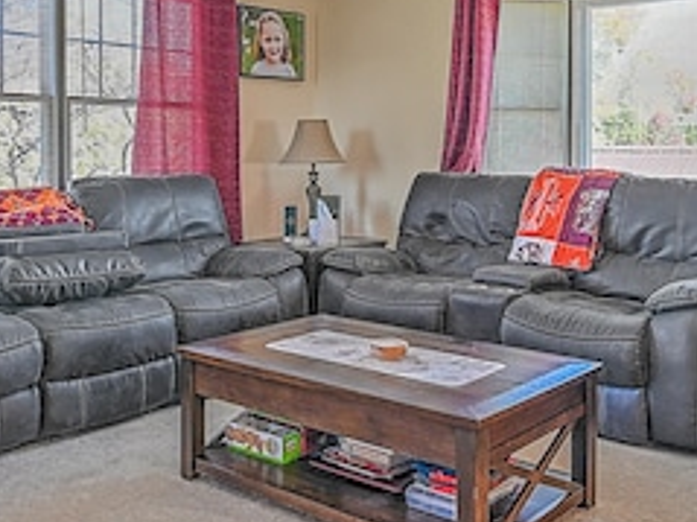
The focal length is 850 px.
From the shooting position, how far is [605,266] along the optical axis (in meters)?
4.01

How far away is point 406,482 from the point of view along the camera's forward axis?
2.67 meters

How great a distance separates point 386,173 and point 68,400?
2805mm

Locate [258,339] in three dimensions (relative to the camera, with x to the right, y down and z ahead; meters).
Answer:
(-0.31, 0.26, 3.07)

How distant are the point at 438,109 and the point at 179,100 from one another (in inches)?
62.5

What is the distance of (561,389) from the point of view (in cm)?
254

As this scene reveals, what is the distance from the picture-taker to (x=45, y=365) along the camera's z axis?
11.1 feet

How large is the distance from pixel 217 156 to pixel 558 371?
10.2ft

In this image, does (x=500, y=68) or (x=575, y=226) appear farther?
(x=500, y=68)

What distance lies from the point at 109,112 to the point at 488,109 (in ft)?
7.24

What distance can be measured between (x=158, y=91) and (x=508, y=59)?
2.07 meters

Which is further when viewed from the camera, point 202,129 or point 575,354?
point 202,129

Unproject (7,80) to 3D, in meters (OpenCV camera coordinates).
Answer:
(-1.78, -0.97, 4.51)

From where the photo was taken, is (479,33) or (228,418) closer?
(228,418)

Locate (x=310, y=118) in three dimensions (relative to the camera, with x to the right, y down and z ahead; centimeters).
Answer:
(-25, -102, 593)

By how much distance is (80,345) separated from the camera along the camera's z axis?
3440 mm

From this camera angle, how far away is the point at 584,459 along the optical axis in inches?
107

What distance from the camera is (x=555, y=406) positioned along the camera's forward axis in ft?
8.39

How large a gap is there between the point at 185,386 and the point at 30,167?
2.23 meters

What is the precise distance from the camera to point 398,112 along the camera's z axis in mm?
5503

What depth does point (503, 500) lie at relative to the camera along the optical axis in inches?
99.5

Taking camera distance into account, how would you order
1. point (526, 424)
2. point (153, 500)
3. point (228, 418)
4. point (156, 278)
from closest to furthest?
point (526, 424), point (153, 500), point (228, 418), point (156, 278)

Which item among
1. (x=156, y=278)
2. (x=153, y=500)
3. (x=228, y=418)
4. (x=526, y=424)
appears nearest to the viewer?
(x=526, y=424)
